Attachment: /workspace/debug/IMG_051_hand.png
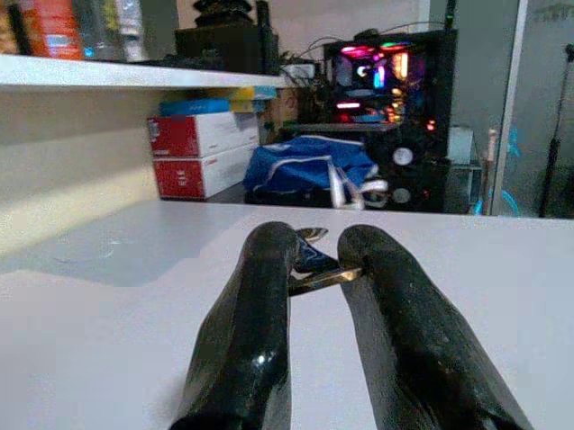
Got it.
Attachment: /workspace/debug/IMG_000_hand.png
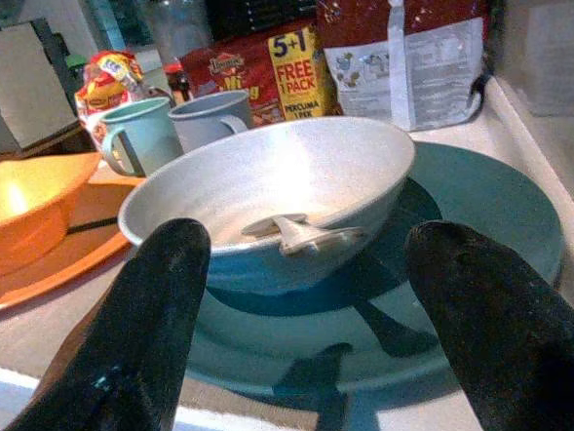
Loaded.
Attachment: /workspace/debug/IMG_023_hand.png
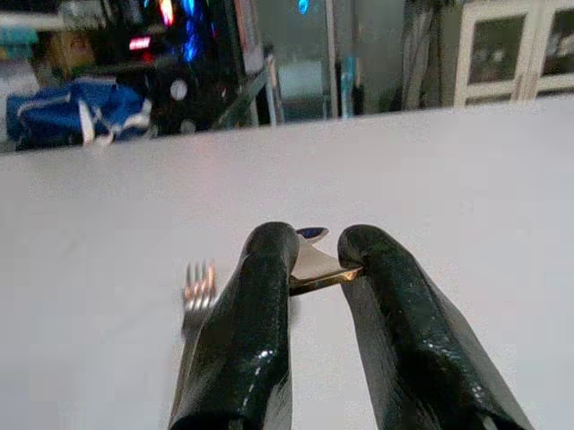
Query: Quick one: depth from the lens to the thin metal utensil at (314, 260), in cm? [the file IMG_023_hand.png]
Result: 10.5 centimetres
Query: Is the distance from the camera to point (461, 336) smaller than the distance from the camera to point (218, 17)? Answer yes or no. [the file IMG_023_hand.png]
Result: yes
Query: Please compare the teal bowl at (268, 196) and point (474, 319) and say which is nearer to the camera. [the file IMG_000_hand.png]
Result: point (474, 319)
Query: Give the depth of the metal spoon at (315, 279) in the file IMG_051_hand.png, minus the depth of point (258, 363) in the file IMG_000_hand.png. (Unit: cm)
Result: -6.6 centimetres
